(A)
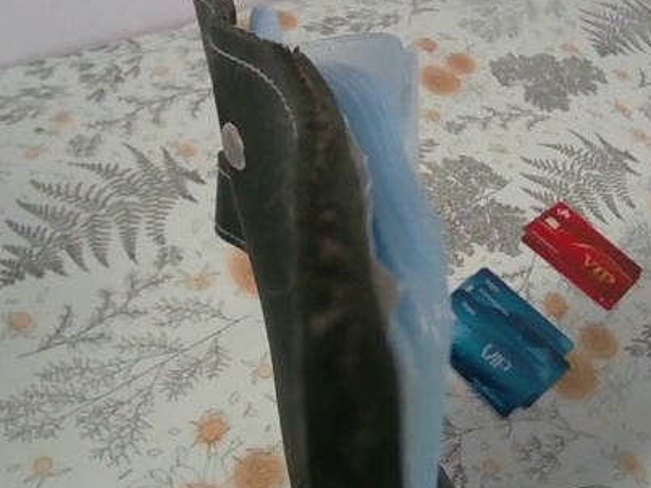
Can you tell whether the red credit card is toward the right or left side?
right
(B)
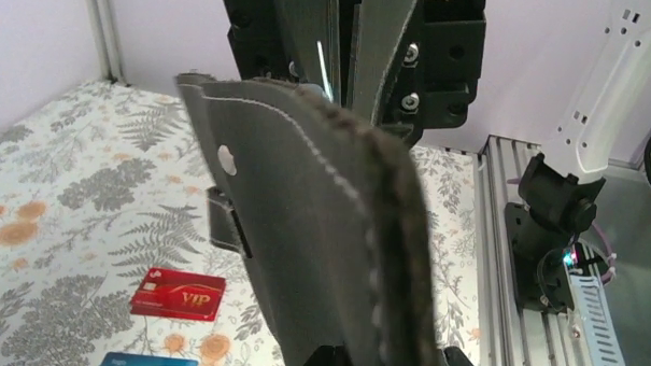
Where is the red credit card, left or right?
left
